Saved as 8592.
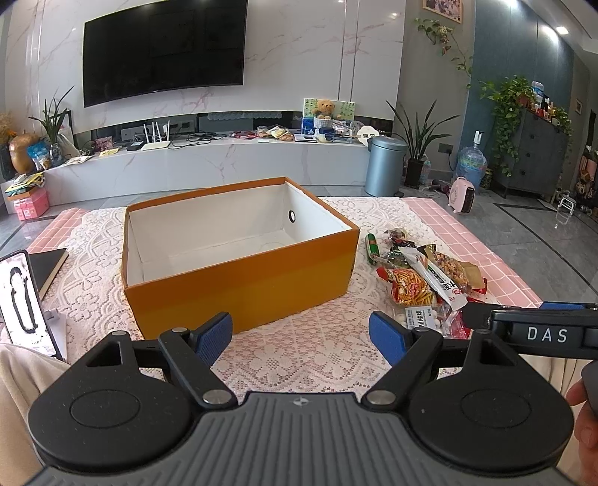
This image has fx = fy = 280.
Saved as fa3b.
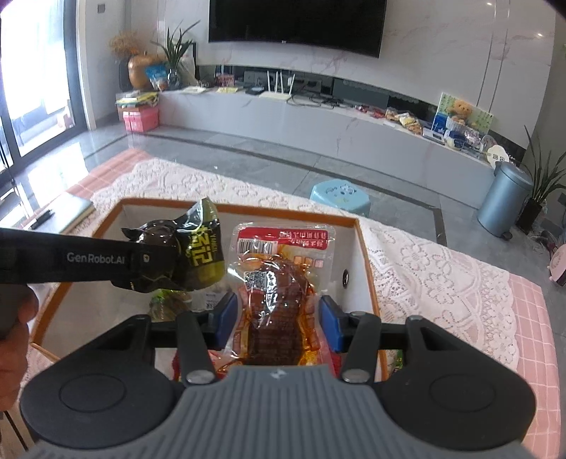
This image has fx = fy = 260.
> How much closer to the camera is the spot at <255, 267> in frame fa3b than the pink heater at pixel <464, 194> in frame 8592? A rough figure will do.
149 cm.
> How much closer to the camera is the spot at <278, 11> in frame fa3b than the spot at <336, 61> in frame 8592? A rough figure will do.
45 cm.
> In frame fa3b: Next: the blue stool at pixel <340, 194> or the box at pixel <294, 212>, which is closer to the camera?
The box.
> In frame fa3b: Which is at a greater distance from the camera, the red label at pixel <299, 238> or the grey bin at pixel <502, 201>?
The grey bin.
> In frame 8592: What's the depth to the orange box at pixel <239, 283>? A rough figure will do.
31 cm.
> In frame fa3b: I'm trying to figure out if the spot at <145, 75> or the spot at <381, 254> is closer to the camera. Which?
The spot at <381, 254>.
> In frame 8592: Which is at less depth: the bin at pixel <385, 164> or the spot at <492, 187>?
The bin at pixel <385, 164>.
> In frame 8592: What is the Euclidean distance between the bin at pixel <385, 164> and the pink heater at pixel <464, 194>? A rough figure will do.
60 cm.
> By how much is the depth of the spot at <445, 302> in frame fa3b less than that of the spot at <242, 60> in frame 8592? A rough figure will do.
111 cm.
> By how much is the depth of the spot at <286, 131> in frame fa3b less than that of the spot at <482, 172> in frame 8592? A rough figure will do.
45 cm.
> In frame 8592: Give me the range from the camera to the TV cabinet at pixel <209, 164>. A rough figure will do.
170 cm.
